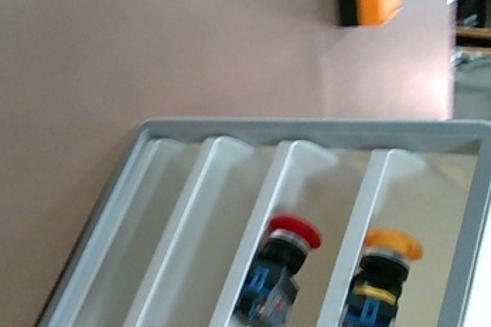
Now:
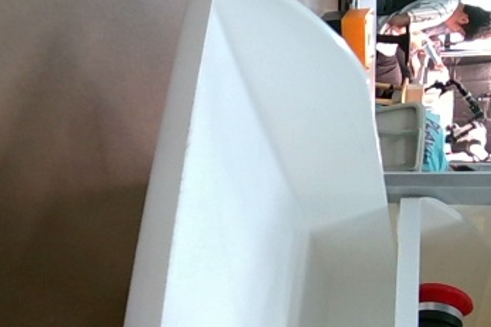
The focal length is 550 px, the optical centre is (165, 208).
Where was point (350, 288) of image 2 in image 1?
[234, 218]
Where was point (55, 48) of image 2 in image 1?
out of view
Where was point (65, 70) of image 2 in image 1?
out of view
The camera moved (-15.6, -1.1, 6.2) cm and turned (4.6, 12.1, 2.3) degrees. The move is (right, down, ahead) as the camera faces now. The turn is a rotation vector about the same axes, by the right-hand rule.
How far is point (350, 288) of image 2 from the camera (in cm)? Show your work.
In image 1: (234, 218)
Lens distortion: small
Without the rotation = (234, 218) rotated by (-4.6, -12.1, -2.3) degrees = (119, 262)
Disparity in x = 119 − 350 = -231 px
Pixels from centre = 119 − 165 = -46 px
Depth = (focal length × move right − pixels from centre × move ahead) ÷ disparity = (550 × (-15.6) − (-46) × 6.2) ÷ (-231) = (-8580 − (-285.2)) ÷ (-231) = -8294.8 ÷ (-231) = 35.9 cm
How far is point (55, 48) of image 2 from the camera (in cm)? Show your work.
In image 1: out of view, so can't triangulate
Estimated depth ≈ 25.7 cm
